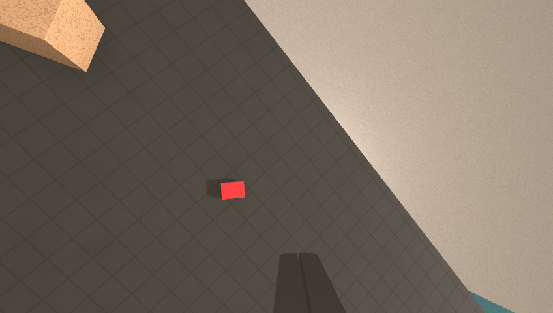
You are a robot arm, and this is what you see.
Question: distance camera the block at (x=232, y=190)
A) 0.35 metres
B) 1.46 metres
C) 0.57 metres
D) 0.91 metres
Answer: A)

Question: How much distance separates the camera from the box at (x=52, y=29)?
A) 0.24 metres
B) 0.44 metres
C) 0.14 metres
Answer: A)

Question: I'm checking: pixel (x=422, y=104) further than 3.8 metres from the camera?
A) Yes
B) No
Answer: B)

